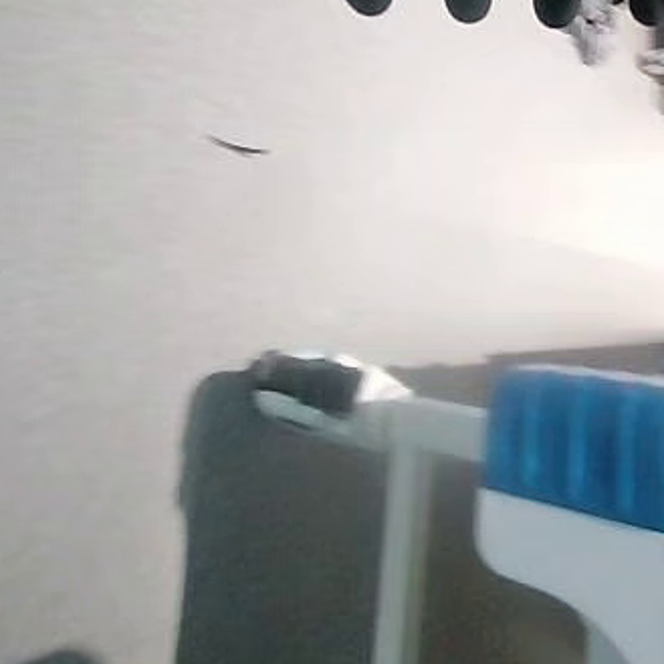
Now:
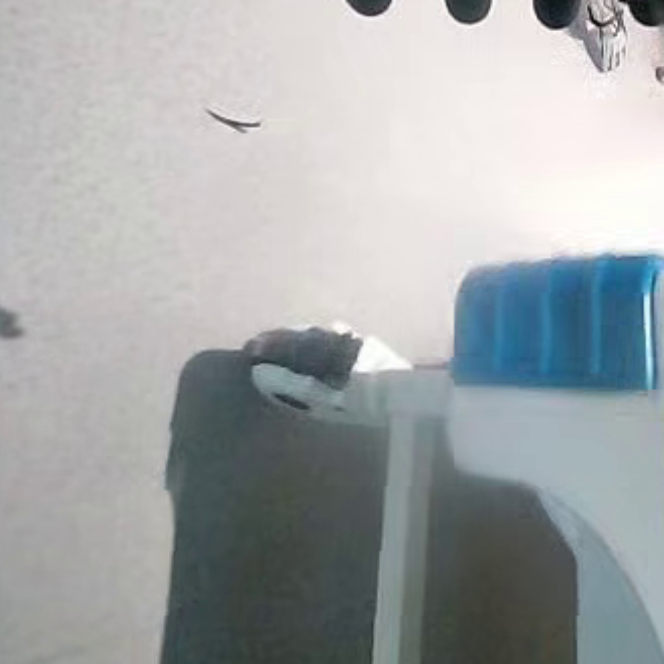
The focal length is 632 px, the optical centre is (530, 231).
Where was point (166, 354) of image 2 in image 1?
[174, 383]
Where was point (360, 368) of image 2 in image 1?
[363, 397]
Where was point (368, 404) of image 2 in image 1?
[370, 430]
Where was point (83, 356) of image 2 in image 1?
[95, 395]
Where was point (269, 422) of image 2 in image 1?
[272, 439]
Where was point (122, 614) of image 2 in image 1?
[137, 632]
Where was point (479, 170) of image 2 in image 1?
[474, 176]
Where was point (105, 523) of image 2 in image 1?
[120, 551]
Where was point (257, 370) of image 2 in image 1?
[262, 395]
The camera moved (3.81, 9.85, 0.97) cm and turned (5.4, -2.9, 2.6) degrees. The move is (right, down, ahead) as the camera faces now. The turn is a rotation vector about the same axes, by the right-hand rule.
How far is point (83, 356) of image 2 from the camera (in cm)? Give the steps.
Same point in image 1: (95, 395)
Lens distortion: small
With the camera's turn undone = (95, 395) rotated by (-5.4, 2.9, -2.6) degrees = (137, 473)
Disparity in y = 473 - 356 = 117 px
Pixels from centre = 473 - 231 = 242 px
Depth = (focal length * move down - pixels from centre * move ahead) / disparity = (632 * 9.85 - 242 * 0.97) / 117 = (6225.2 - 234.74) / 117 = 5990.46 / 117 = 51.2 cm
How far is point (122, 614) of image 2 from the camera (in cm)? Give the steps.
Same point in image 1: (137, 632)
Lens distortion: small
With the camera's turn undone = (137, 632) rotated by (-5.4, 2.9, -2.6) degrees = (176, 725)
Disparity in y = 725 - 614 = 111 px
Pixels from centre = 725 - 231 = 494 px
Depth = (focal length * move down - pixels from centre * move ahead) / disparity = (632 * 9.85 - 494 * 0.97) / 111 = (6225.2 - 479.18) / 111 = 5746.02 / 111 = 51.8 cm
